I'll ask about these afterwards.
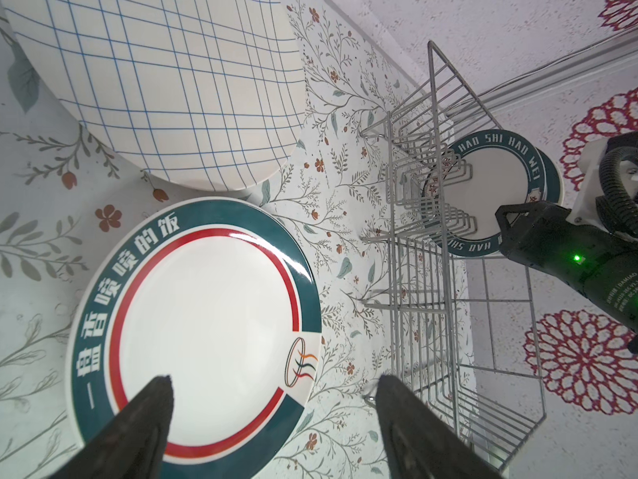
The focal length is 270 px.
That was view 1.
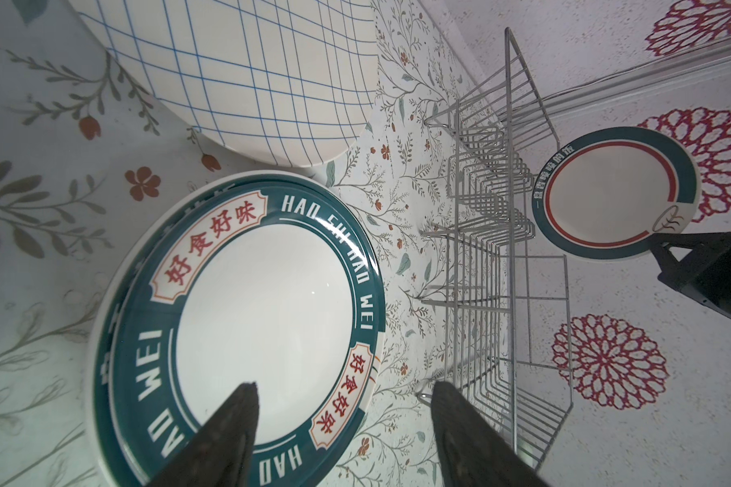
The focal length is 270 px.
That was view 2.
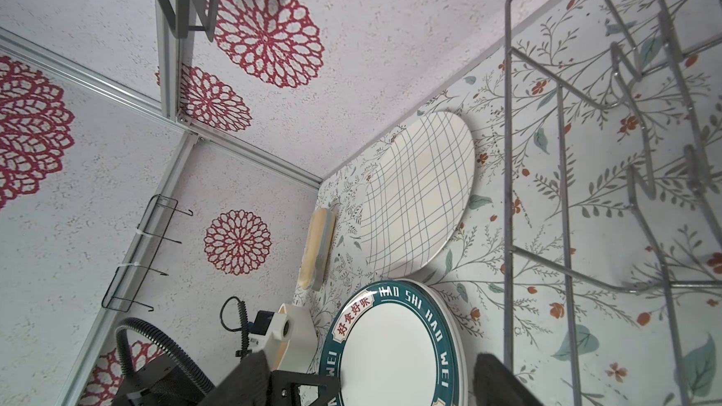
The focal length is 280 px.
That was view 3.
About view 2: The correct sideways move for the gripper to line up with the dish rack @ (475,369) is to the right.
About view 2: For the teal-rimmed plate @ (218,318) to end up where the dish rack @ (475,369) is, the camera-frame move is 29.1 cm right, 15.9 cm down and 29.4 cm forward.
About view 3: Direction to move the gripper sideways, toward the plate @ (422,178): right.
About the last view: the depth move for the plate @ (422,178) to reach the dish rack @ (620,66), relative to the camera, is closer
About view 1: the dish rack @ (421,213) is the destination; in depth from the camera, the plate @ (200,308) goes farther
